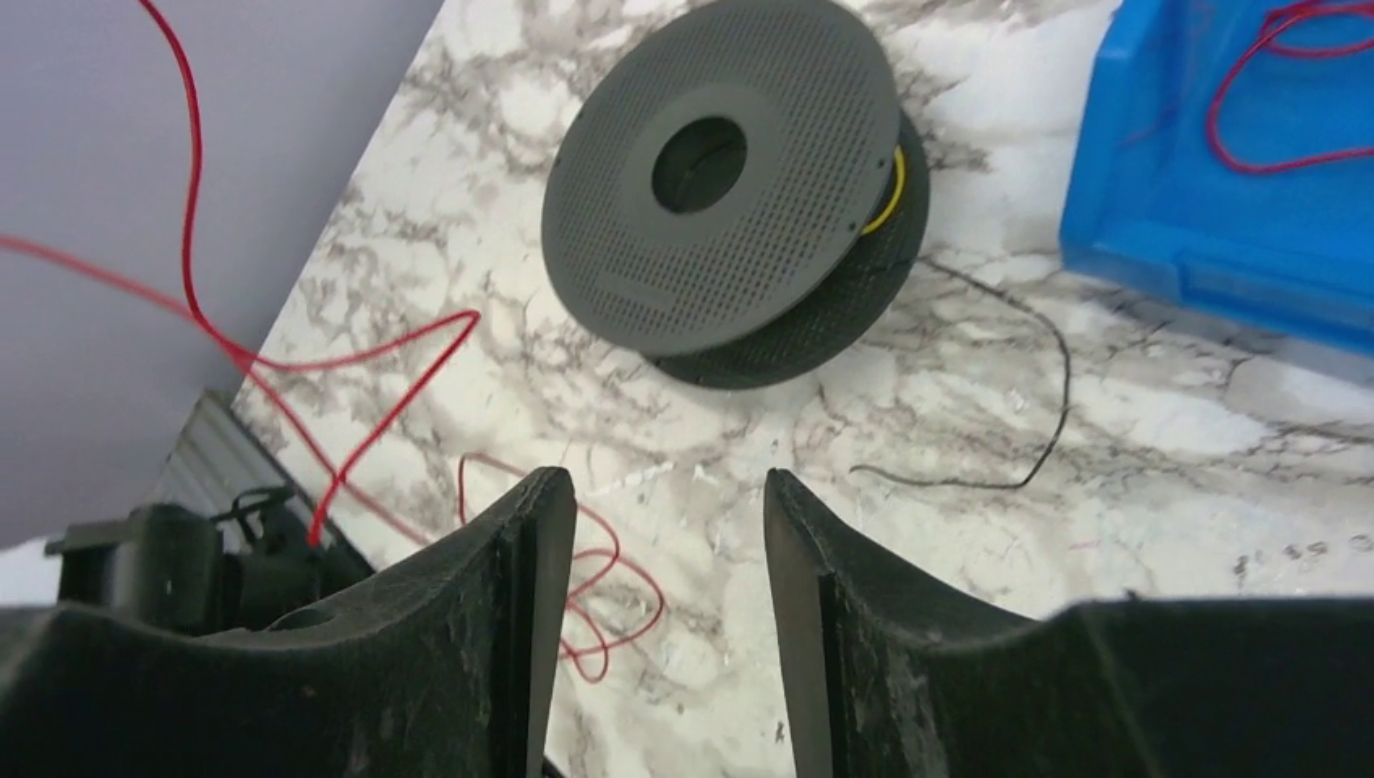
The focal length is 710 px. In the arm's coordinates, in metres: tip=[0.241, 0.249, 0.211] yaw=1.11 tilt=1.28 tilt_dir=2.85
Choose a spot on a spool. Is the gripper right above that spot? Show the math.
Spool: at (736, 195)
Where the gripper would land: (907, 571)
Error right in the picture ≈ -0.042 m
Error up in the picture ≈ 0.169 m
Picture right, in the arm's axes = (cos(yaw), sin(yaw)) = (cos(1.11), sin(1.11)) = (0.445, 0.896)
Picture up, in the arm's axes = (-sin(yaw), cos(yaw)) = (-0.896, 0.445)
Move = error right × picture right + error up × picture up = -0.042 × (0.445, 0.896) + 0.169 × (-0.896, 0.445) = (-0.170, 0.038) m
New position = tip + move = (0.241, 0.249) + (-0.170, 0.038) = (0.071, 0.287) m
Length of the move = √((-0.170)² + 0.038²) = 0.174 m
Lined up (within 0.02 m)? 0.174 ≥ 0.02, so no
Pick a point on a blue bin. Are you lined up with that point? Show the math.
Blue bin: at (1290, 279)
Where the gripper would land: (907, 571)
Error right in the picture ≈ 0.146 m
Error up in the picture ≈ 0.076 m
Picture right, in the arm's axes = (cos(yaw), sin(yaw)) = (cos(1.11), sin(1.11)) = (0.445, 0.896)
Picture up, in the arm's axes = (-sin(yaw), cos(yaw)) = (-0.896, 0.445)
Move = error right × picture right + error up × picture up = 0.146 × (0.445, 0.896) + 0.076 × (-0.896, 0.445) = (-0.003, 0.165) m
New position = tip + move = (0.241, 0.249) + (-0.003, 0.165) = (0.238, 0.414) m
Length of the move = √((-0.003)² + 0.165²) = 0.165 m
Lined up (within 0.02 m)? 0.165 ≥ 0.02, so no
